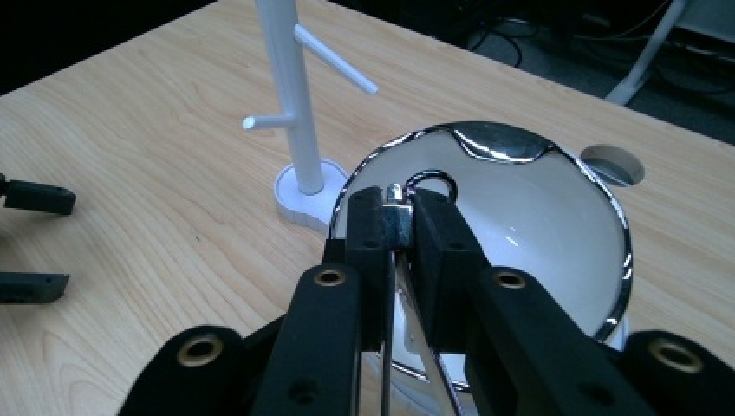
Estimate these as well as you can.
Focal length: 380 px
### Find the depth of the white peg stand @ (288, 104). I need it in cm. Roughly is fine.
about 23 cm

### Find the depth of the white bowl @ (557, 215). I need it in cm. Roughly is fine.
about 19 cm

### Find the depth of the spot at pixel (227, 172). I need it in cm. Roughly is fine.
about 33 cm

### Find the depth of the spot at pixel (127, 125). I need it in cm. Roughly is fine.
about 37 cm

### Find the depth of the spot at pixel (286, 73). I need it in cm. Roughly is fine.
about 21 cm

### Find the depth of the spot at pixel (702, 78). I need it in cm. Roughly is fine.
about 147 cm

